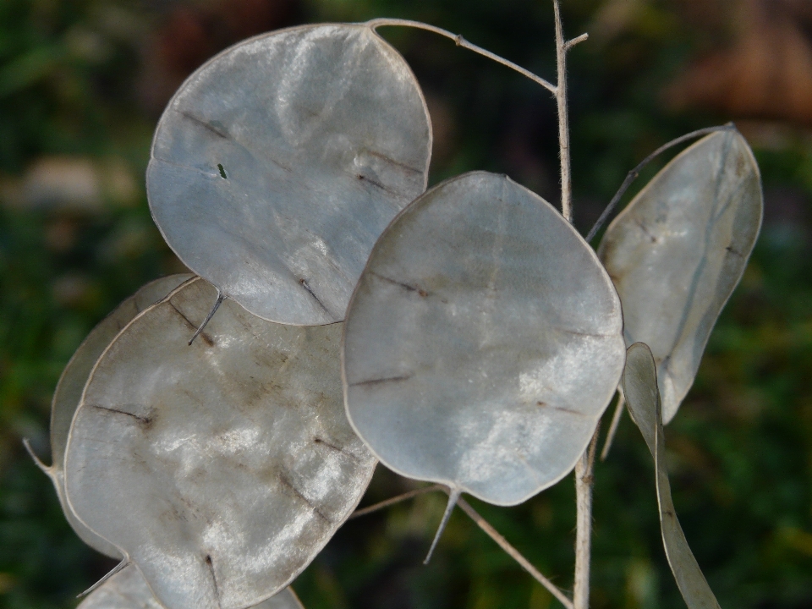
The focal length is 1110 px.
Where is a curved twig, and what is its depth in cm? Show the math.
Pixel: (640, 168)
Opposite edges: (586, 236), (732, 123)
Apparent size = √((732 - 586)² + (236 - 123)²) = 185 px
Physical size ≈ 2.4 cm
Distance from the camera = focal length · physical size / apparent size = 1110 · 2.4 / 185 = 14.4 cm
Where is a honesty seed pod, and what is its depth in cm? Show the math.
Pixel: (482, 342)
Opposite edges: (477, 496), (485, 172)
Apparent size = √((485 - 477)² + (496 - 172)²) = 324 px
Physical size ≈ 3.7 cm
Distance from the camera = focal length · physical size / apparent size = 1110 · 3.7 / 324 = 12.7 cm
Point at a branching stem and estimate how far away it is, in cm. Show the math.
Pixel: (464, 45)
Opposite edges: (368, 21), (554, 85)
Apparent size = √((554 - 368)² + (85 - 21)²) = 197 px
Physical size ≈ 2.5 cm
Distance from the camera = focal length · physical size / apparent size = 1110 · 2.5 / 197 = 14.1 cm
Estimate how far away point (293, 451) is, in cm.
13.8
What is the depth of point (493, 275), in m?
0.128
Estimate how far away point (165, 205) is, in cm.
13.7
